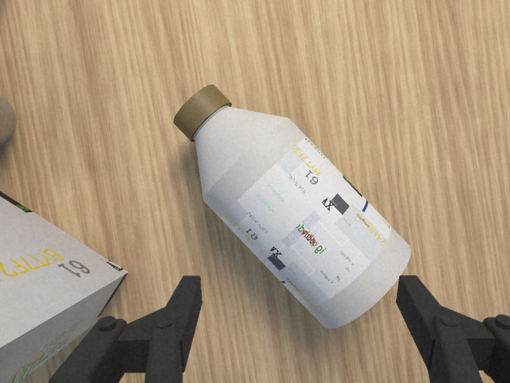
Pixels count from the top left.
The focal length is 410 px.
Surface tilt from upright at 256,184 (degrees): 81
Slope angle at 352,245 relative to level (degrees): 14
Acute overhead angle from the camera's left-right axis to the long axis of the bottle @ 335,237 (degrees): 46
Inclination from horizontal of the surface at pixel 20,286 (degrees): 90
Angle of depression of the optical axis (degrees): 88
